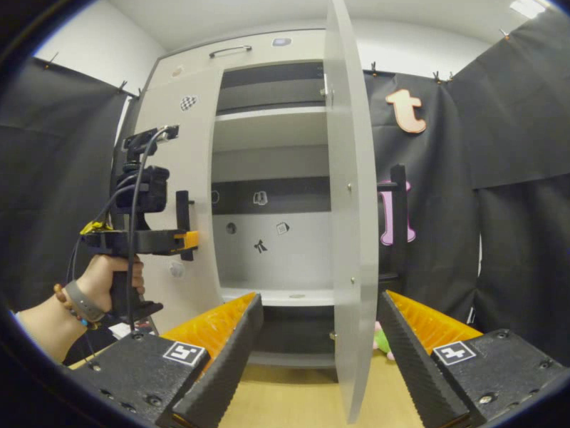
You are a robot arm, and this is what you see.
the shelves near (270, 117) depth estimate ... 17.2 inches.
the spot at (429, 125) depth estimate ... 33.9 inches.
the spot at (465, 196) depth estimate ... 32.6 inches.
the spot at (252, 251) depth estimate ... 29.8 inches.
